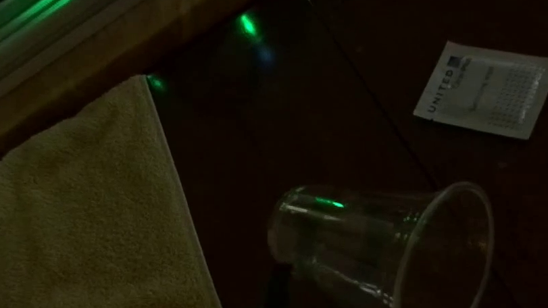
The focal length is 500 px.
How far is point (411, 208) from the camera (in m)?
0.23
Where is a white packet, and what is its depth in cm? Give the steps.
Position in the image: (488, 90)
Opposite edges: (430, 75), (544, 100)
Span in pixels = √((544 - 430)² + (100 - 75)²) = 117 px
True span ≈ 7.8 cm
Distance = focal length × true span / span in pixels = 500 × 7.8 / 117 = 33.3 cm
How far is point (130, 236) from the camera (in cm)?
38.8
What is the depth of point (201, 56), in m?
0.46
